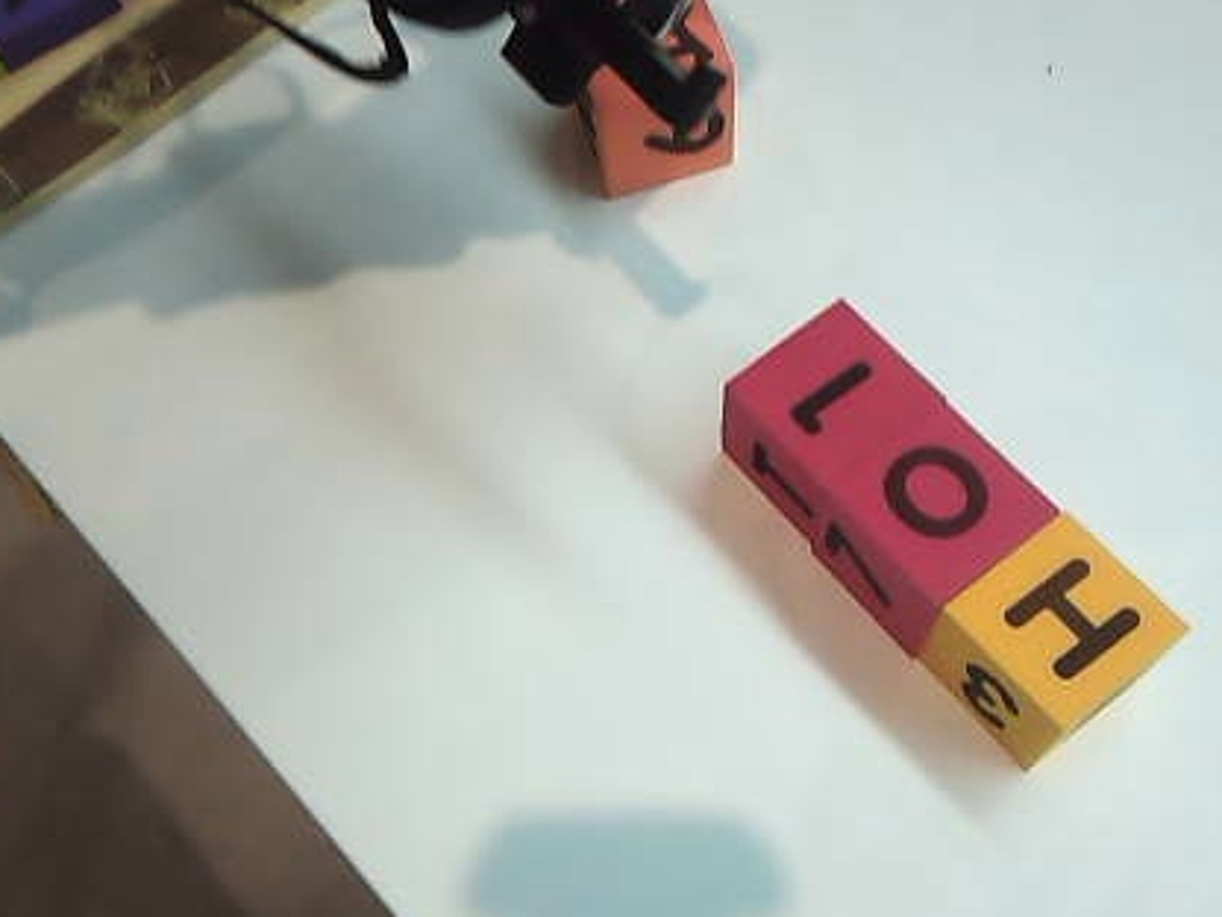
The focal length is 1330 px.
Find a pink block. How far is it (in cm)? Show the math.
Position in the image: (812, 410)
Edges: (756, 481), (886, 344)
Size in pixels = √((886 − 756)² + (481 − 344)²) = 189 px
Actual size ≈ 6.0 cm
Depth = focal length × actual size / size in pixels = 1330 × 6.0 / 189 = 42.2 cm
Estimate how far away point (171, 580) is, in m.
0.474
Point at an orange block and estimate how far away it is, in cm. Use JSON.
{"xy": [641, 154], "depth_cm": 50.4}
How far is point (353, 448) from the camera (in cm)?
48.9
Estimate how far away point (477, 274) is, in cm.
51.4
